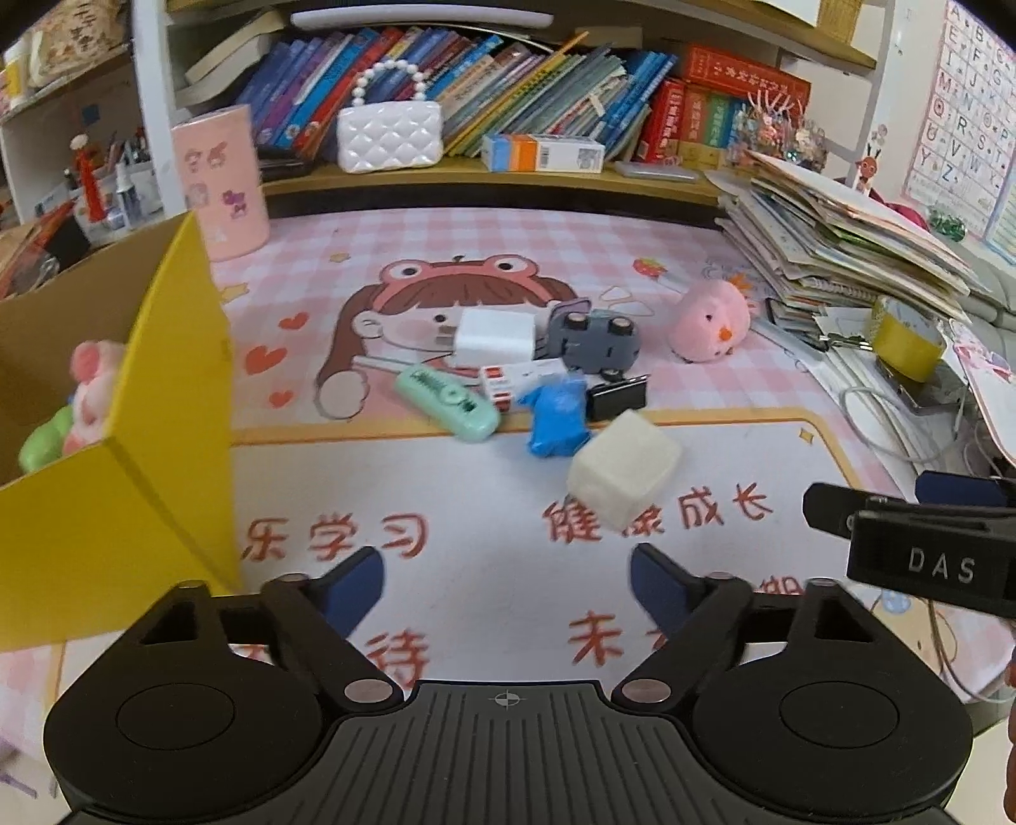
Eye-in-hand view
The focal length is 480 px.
Who's farther from the camera here, the yellow box at column 128, row 516 or the mint green thermometer at column 435, row 393?
Answer: The mint green thermometer.
How do the white charger at column 488, row 336 and the white purse at column 397, row 132 compare, which is closer to the camera?
Answer: The white charger.
Is the white charger at column 488, row 336's width under 0.02 m?
Answer: Nope.
Is the mint green thermometer at column 435, row 393's width under 0.01 m?
Answer: Nope.
